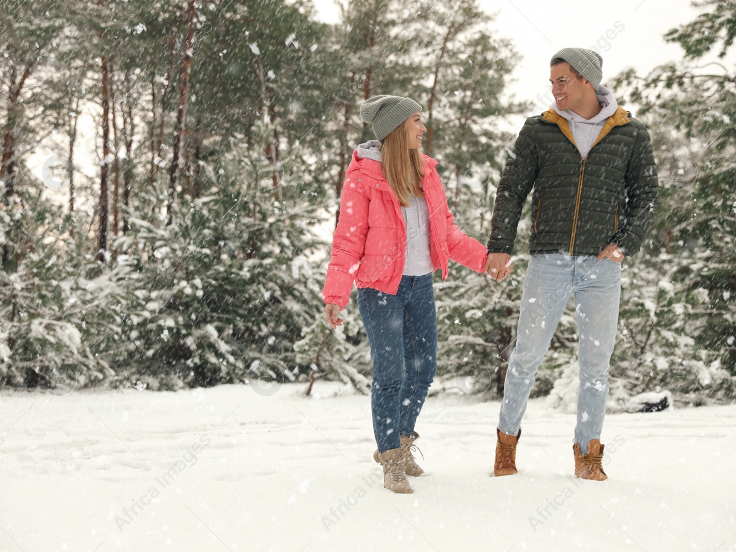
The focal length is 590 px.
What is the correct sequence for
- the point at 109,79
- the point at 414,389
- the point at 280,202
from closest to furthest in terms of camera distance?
the point at 414,389
the point at 280,202
the point at 109,79

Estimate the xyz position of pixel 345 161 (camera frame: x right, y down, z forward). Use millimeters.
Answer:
(-579, -2976, 15314)

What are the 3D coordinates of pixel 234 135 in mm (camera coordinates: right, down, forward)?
(-2825, -2957, 12415)

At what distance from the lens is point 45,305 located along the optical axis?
6.70m

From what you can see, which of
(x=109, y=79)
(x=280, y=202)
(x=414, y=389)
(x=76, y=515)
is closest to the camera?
(x=76, y=515)

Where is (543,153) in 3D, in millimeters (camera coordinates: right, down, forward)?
(929, -648, 3105)

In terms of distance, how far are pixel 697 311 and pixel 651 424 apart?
210 centimetres

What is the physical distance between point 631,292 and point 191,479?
473cm

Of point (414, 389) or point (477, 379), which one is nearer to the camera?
point (414, 389)

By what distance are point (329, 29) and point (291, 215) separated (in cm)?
817

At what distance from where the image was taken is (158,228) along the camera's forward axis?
8.06 m

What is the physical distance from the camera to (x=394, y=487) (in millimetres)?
2941

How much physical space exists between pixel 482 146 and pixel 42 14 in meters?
11.0

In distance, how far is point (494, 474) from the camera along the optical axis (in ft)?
10.6

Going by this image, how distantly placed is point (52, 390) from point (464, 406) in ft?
15.6

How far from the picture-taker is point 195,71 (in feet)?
44.6

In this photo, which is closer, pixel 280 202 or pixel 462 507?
pixel 462 507

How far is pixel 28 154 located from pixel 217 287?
9.05 meters

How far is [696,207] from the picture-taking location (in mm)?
6801

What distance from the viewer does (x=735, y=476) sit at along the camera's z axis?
3.24m

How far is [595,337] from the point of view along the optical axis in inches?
122

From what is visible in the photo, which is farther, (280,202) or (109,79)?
(109,79)

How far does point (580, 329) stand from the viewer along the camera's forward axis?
3213mm
